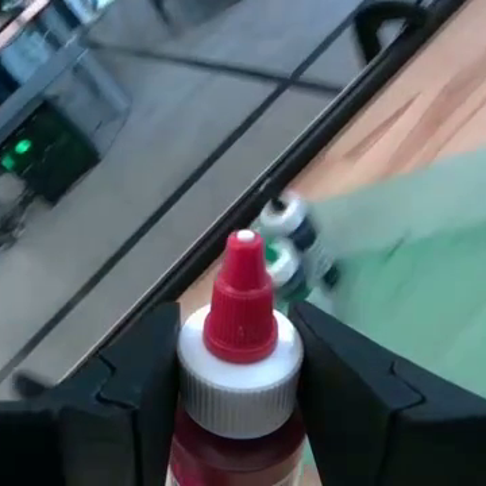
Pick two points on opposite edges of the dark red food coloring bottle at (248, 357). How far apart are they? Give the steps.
Physical span ≈ 2.5 cm
Opposite edges: (178, 357), (303, 357)
Apparent span = 303 - 178 = 125 px
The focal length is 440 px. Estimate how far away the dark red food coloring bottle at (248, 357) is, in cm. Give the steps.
Distance = focal length · physical span / apparent span = 440 · 2.5 / 125 = 8.8 cm
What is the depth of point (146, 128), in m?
2.664
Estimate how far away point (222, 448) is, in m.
0.089
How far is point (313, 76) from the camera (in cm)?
204.7
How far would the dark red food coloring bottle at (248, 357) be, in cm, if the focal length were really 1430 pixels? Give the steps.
Distance = focal length · physical span / apparent span = 1430 · 2.5 / 125 = 28.6 cm
